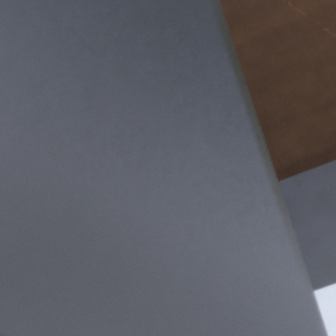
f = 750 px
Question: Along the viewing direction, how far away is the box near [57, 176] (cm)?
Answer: 7.5 cm

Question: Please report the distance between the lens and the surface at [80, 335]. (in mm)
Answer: 83 mm

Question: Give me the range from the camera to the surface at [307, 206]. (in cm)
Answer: 13.1 cm

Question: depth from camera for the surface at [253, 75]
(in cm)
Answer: 13.4 cm

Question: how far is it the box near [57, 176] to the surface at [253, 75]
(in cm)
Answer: 6.7 cm

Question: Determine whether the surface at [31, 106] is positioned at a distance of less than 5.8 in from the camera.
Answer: yes

